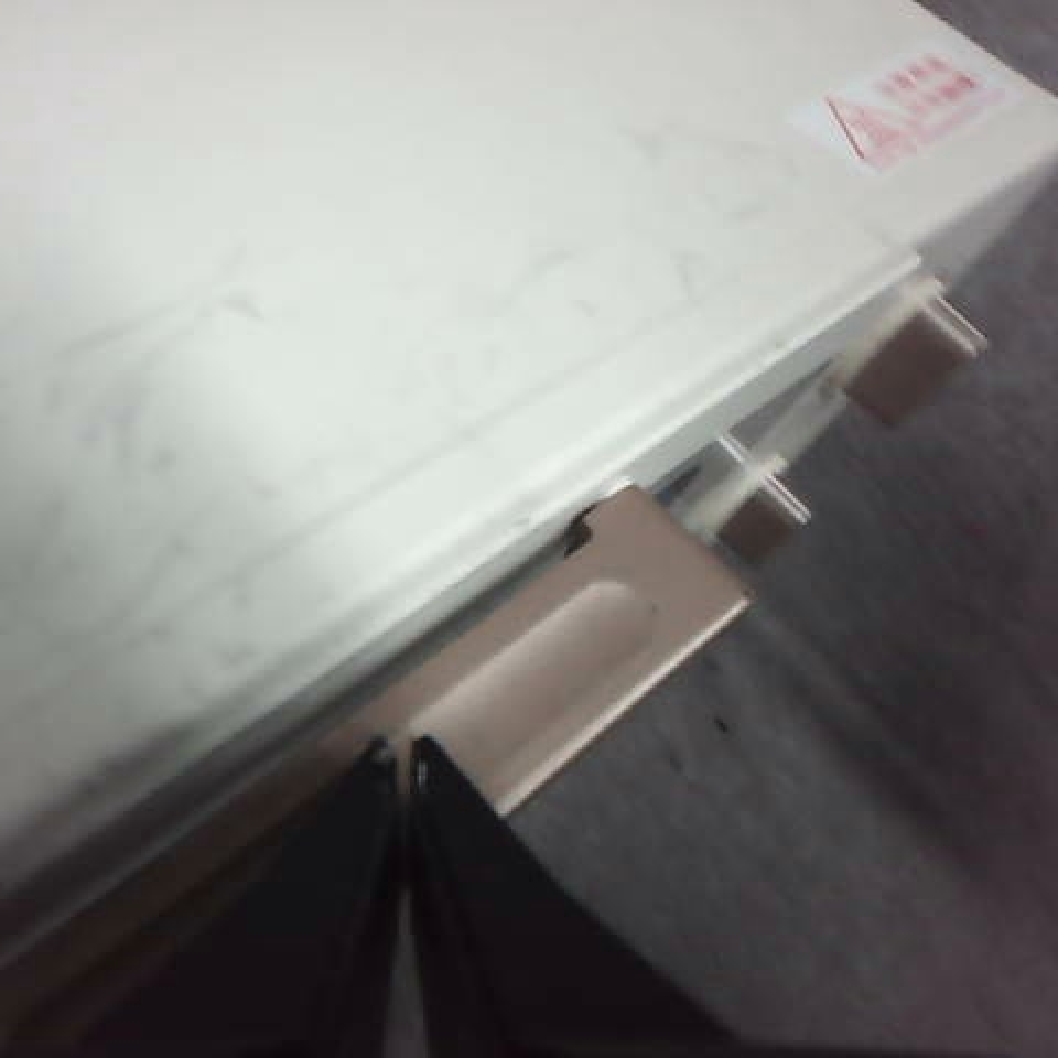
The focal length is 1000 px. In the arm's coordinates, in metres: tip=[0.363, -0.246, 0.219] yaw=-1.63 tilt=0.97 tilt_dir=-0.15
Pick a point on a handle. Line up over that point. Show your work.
Handle: pixel (574, 660)
Where the gripper would land: (404, 732)
Offset right in the picture ≈ 0.024 m
Offset up in the picture ≈ 0.010 m
Picture right, in the arm's axes = (cos(yaw), sin(yaw)) = (cos(-1.63), sin(-1.63)) = (-0.059, -0.998)
Picture up, in the arm's axes = (-sin(yaw), cos(yaw)) = (0.998, -0.059)
Move = offset right × picture right + offset up × picture up = 0.024 × (-0.059, -0.998) + 0.010 × (0.998, -0.059) = (0.009, -0.025) m
Goal = tip + move = (0.363, -0.246) + (0.009, -0.025) = (0.372, -0.271) m
Distance to move = √(0.009² + (-0.025)²) = 0.027 m
Lined up before the move (within 0.02 m)? 0.027 ≥ 0.02, so no
